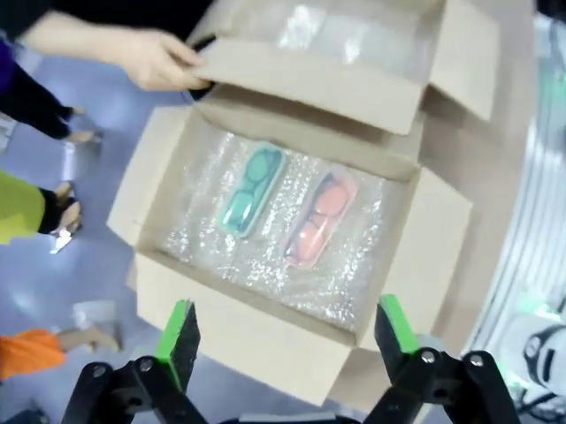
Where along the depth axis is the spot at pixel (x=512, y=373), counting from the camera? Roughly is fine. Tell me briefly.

Maybe 461 millimeters.

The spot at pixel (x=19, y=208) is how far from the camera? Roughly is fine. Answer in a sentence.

The depth is 1236 millimeters.

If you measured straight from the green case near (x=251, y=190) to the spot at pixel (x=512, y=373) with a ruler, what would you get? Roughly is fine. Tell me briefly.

About 618 millimeters.

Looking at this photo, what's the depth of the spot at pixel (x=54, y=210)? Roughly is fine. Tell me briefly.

Somewhere near 1503 millimeters.

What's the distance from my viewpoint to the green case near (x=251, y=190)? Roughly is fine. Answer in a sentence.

It's 529 millimeters away.

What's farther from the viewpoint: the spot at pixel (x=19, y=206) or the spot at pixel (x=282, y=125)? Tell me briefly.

Looks like the spot at pixel (x=19, y=206).

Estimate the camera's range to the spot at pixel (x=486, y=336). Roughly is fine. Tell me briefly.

Roughly 536 millimeters from the viewpoint.

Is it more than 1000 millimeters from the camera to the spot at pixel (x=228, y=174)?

No

